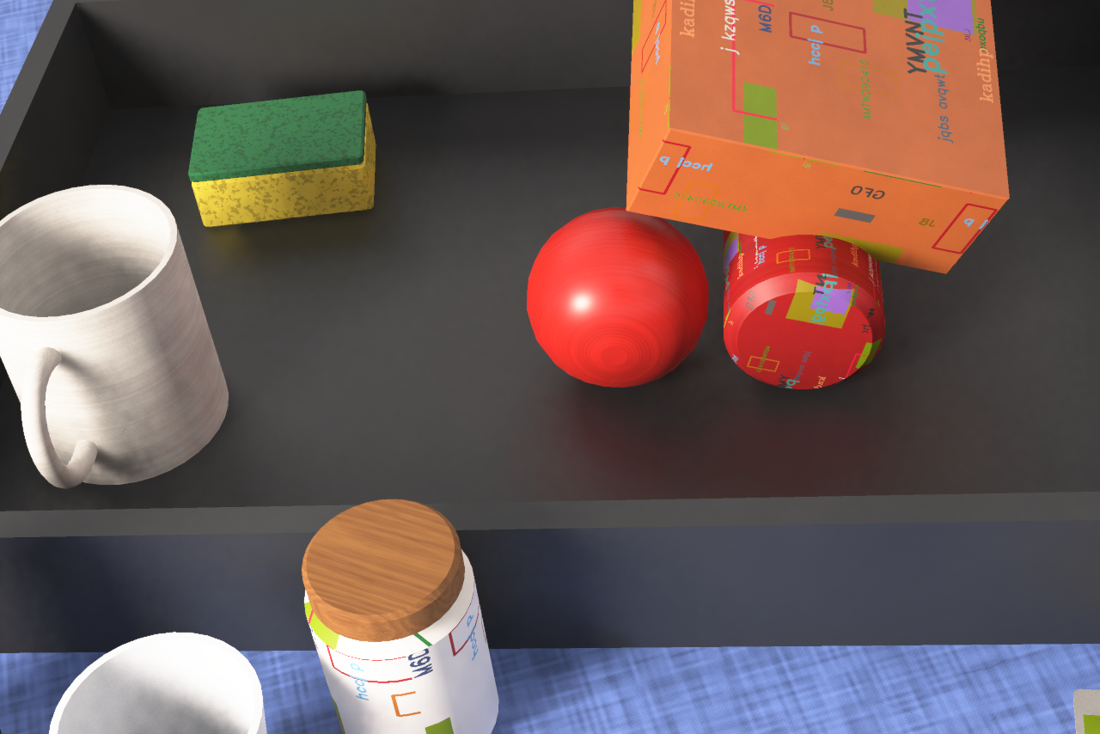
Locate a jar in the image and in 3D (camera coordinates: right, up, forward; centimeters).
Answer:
[399,622], at (-5.3, -9.0, 64.9)

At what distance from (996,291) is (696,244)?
149mm

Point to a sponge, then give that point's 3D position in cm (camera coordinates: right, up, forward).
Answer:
(284, 159), at (-13.7, 10.7, 94.9)

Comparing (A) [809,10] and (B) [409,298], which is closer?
(A) [809,10]

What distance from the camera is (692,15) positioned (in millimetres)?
788

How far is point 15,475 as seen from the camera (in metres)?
0.856

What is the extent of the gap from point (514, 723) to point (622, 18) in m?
0.427

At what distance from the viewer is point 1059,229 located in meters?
0.905

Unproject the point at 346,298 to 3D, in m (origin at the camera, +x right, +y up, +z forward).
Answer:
(-0.102, 0.034, 0.922)

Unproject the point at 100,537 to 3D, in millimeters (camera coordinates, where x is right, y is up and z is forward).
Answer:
(-177, -67, 725)

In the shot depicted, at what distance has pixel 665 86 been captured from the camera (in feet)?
2.536

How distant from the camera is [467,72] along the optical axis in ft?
3.373

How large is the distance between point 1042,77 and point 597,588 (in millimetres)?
438

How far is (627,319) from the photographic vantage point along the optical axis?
0.802 m

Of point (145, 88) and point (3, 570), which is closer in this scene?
point (3, 570)

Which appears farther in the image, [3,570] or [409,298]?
[409,298]

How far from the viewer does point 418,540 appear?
0.671 m

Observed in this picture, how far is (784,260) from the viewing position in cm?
80.3

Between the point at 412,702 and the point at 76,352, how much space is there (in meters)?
0.228
